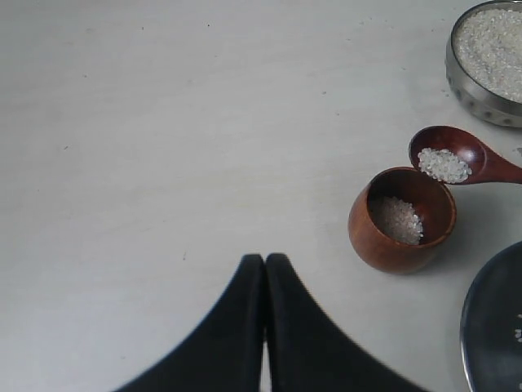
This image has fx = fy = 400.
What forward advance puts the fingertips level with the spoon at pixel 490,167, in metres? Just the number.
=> 0.189
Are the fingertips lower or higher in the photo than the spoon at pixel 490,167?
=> lower
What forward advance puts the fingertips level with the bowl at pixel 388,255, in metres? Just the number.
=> 0.166
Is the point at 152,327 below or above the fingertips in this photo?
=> below
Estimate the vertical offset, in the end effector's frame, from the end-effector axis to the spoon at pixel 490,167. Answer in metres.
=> 0.029 down
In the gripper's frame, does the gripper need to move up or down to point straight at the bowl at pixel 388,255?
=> down
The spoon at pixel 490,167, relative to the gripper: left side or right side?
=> right
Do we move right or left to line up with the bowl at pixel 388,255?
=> right
